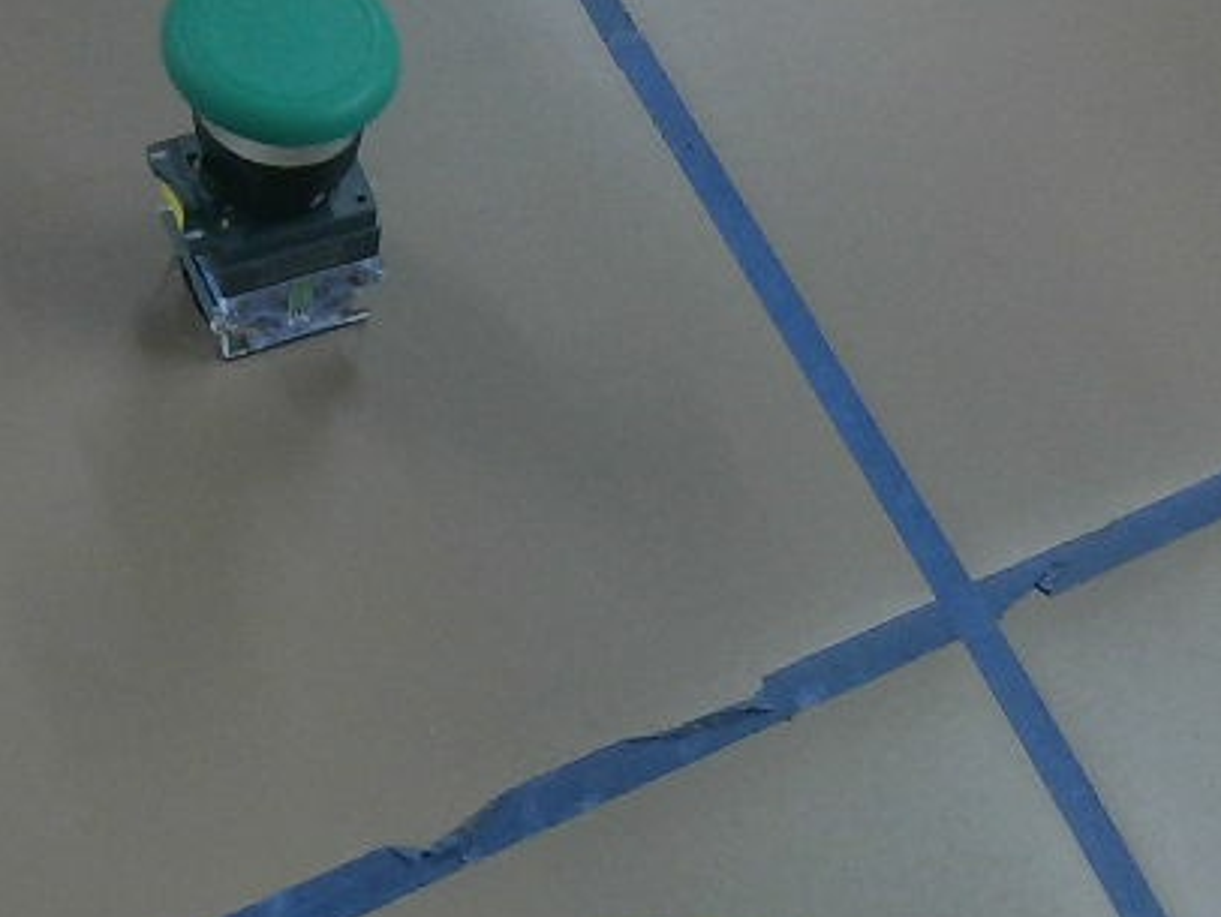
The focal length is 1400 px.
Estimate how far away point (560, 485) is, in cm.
29.5
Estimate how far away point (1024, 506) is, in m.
0.319
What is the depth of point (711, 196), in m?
0.331
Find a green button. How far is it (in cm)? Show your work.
Location: (278, 37)
Edges: (163, 48), (398, 48)
Span in the image = 398 - 163 = 235 px
True span: about 3.7 cm
Distance from the camera = focal length * true span / span in the image = 1400 * 3.7 / 235 = 22.0 cm
